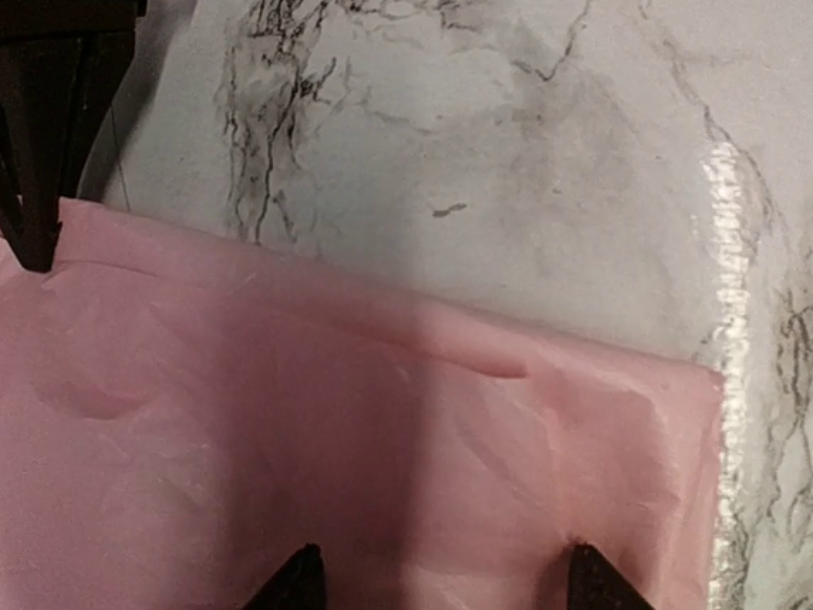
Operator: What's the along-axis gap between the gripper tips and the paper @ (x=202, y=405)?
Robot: Around 3.4 centimeters forward.
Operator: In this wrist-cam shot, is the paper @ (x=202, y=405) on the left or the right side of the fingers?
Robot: I'd say left.
